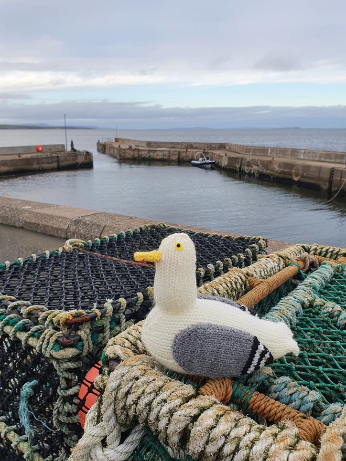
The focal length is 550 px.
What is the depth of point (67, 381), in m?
0.976
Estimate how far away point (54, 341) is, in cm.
94.4
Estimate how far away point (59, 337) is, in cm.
94.7
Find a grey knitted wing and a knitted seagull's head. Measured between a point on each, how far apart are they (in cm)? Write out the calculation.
Grey knitted wing: at (218, 352), depth ≈ 80.5 cm
Knitted seagull's head: at (174, 273), depth ≈ 83.5 cm
Gap in the image plane ≈ 13.1 cm
Depth gap = 83.5 - 80.5 = 3.0 cm
Distance = sqrt(gap in the image plane^2 + depth gap^2) = sqrt(13.1^2 + 3.0^2) = 13.4 cm
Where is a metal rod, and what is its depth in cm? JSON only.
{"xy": [117, 259], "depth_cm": 139.0}
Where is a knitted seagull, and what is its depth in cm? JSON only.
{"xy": [203, 321], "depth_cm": 83.5}
